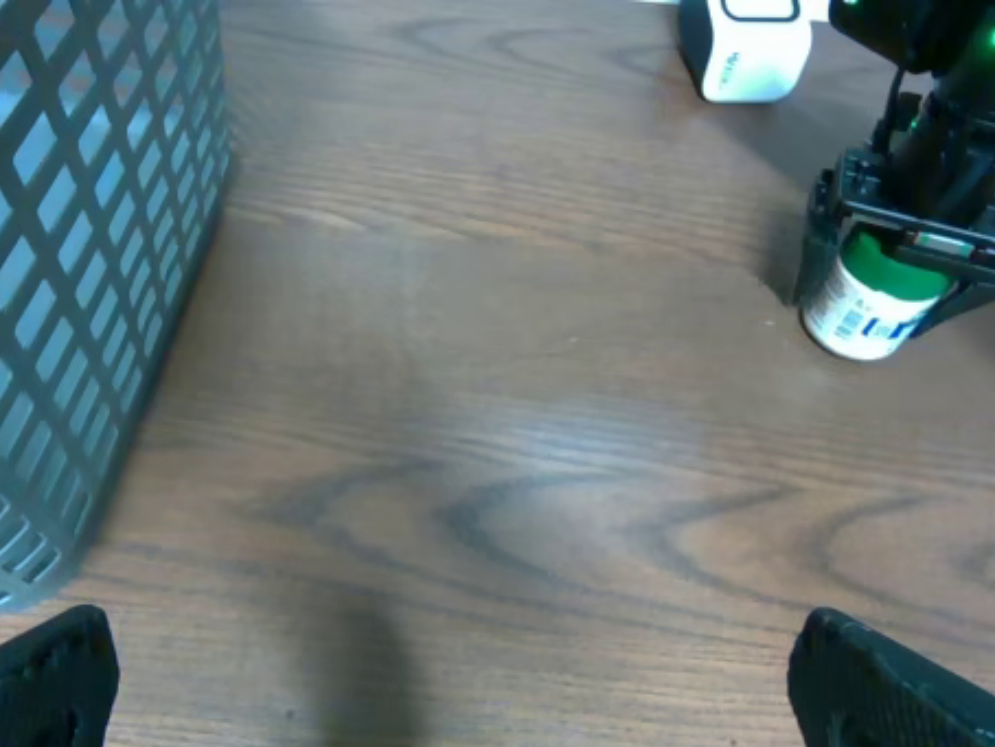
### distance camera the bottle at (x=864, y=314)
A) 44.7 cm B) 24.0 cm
A

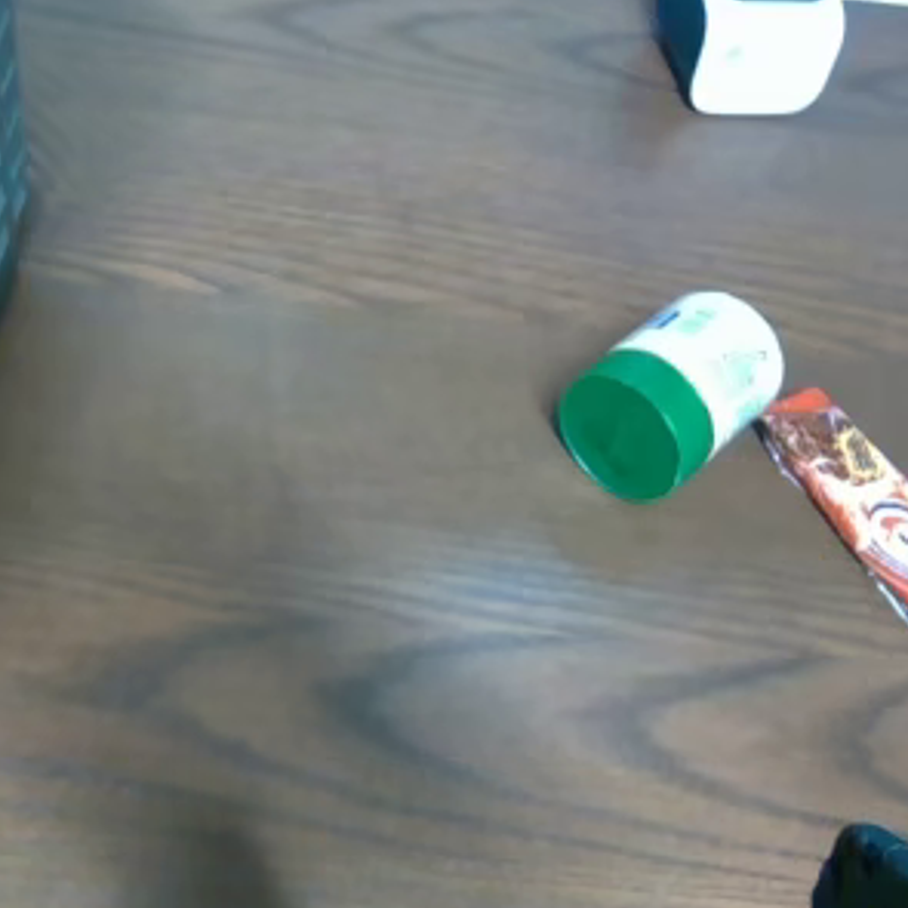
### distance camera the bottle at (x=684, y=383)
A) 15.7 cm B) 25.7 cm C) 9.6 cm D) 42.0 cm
D

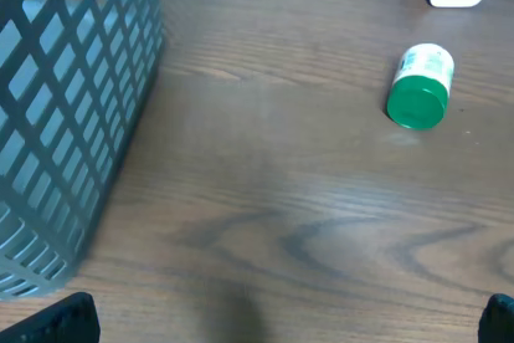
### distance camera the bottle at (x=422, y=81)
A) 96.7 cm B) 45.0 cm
B

